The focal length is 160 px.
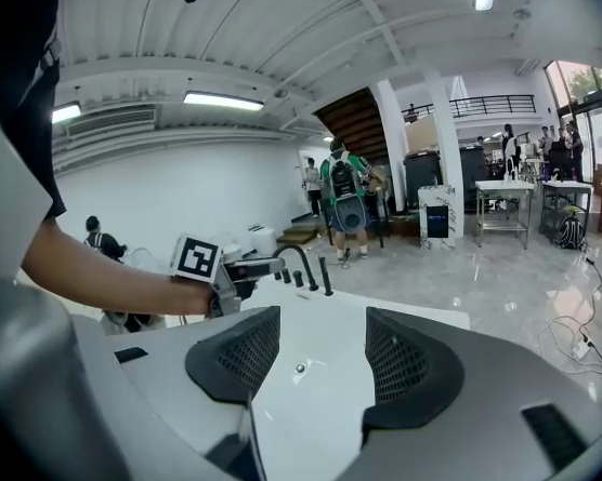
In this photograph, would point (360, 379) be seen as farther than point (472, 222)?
No

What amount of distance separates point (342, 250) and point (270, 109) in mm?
3048

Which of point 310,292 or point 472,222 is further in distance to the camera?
point 472,222

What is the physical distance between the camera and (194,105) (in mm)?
1934

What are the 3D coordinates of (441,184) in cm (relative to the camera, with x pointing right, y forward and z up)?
(224.0, 198.7, 89.8)

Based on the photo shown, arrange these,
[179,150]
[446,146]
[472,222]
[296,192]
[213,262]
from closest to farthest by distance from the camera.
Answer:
[213,262] < [446,146] < [472,222] < [179,150] < [296,192]

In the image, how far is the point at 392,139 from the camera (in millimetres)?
2224

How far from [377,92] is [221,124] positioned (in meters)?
3.132

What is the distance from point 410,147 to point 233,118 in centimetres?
409.8

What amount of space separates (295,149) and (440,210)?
4096 millimetres

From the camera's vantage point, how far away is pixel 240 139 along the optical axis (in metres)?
3.059

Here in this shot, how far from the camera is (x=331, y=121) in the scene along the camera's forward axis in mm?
3188

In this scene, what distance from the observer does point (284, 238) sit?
3995 millimetres

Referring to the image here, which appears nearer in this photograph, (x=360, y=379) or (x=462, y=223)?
(x=360, y=379)

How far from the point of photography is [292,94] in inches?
83.63

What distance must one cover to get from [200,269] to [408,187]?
2.997 m

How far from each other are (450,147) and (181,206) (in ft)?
14.385

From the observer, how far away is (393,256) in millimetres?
1980

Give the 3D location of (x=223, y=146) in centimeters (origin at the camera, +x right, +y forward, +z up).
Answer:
(-167.2, 301.5, 194.7)

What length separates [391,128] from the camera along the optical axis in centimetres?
224.0

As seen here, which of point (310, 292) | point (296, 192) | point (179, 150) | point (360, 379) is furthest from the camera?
point (296, 192)

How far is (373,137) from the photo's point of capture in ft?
10.853

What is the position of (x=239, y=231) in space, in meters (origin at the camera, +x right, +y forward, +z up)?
(-1.331, 3.482, 0.180)
